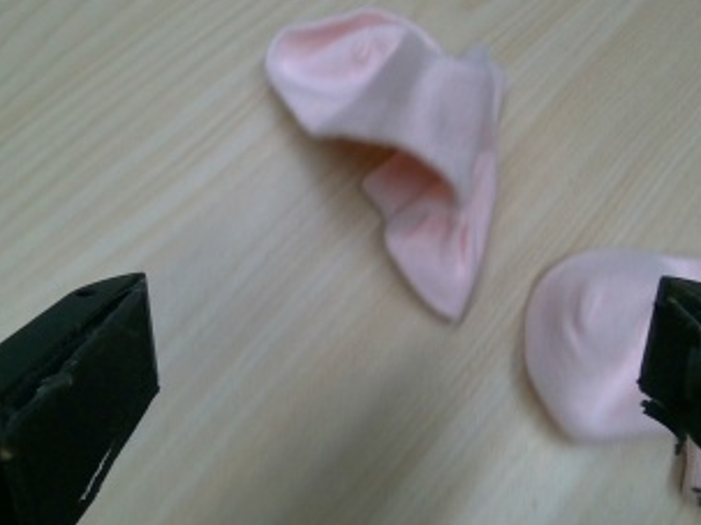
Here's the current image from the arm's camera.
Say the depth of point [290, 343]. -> roughly 6.2in
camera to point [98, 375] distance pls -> roughly 2.8in
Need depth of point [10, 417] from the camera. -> roughly 2.2in
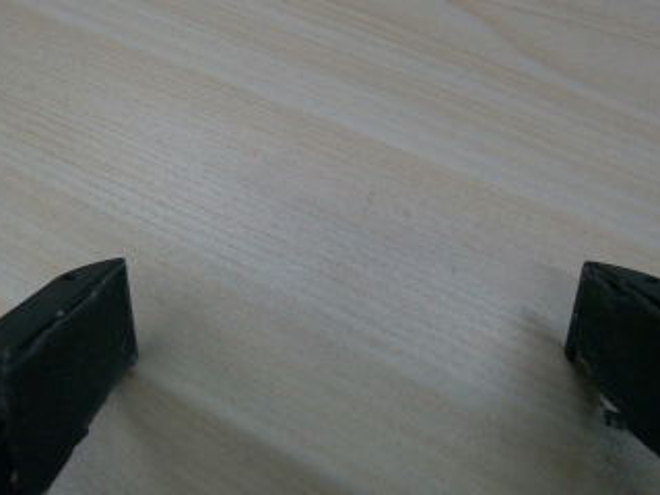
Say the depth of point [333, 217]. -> roughly 4.5in
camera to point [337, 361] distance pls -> roughly 3.8in
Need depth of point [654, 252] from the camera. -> roughly 4.5in
